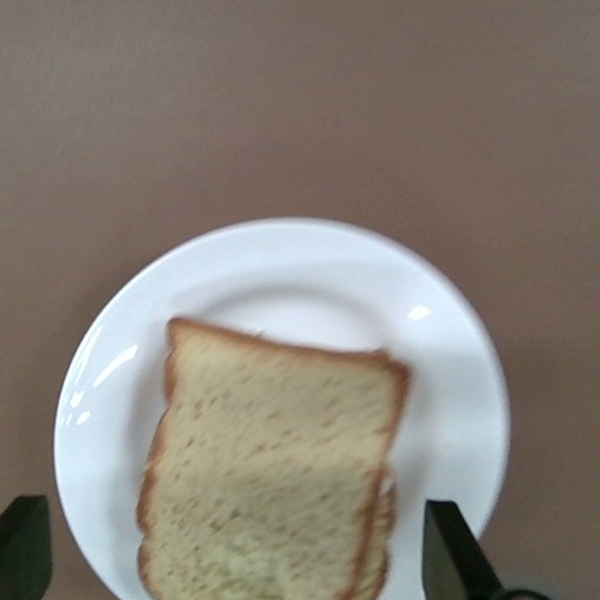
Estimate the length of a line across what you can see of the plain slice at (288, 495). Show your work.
Real size ≈ 11.2 cm
Endpoints: (144, 471), (375, 510)
Size in pixels = sqrt((375 - 144)^2 + (510 - 471)^2) = 234 px
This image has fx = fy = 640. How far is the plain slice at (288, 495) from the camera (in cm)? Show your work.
Depth = focal length * real size / size in pixels = 640 * 11.2 / 234 = 30.6 cm
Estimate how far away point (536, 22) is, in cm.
33.7
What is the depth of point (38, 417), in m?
0.33
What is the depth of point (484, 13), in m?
0.33
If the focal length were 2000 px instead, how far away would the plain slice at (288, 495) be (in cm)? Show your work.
Depth = focal length * real size / size in pixels = 2000 * 11.2 / 234 = 95.7 cm
